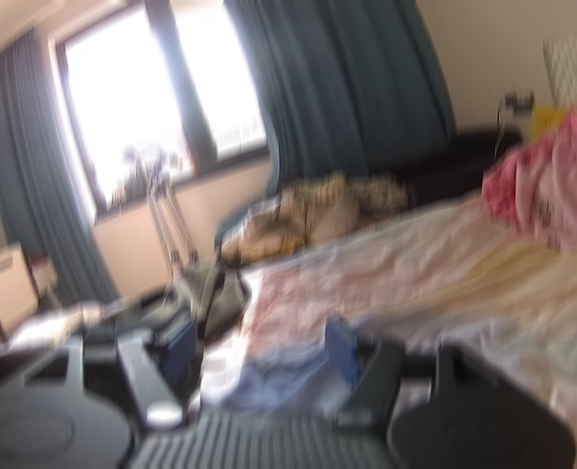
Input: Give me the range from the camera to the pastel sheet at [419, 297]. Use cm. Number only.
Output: 45.8
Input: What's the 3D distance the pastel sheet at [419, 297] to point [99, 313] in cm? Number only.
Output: 67.7
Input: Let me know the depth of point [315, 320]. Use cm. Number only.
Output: 50.0
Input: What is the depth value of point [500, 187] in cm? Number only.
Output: 62.0
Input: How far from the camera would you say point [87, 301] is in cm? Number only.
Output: 178.3
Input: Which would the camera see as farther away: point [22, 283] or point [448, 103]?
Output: point [448, 103]
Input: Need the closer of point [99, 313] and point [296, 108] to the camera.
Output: point [99, 313]
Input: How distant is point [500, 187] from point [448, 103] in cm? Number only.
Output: 143.8
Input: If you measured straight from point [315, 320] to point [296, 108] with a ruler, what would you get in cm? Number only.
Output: 143.4
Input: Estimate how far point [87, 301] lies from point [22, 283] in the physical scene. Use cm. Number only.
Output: 59.5
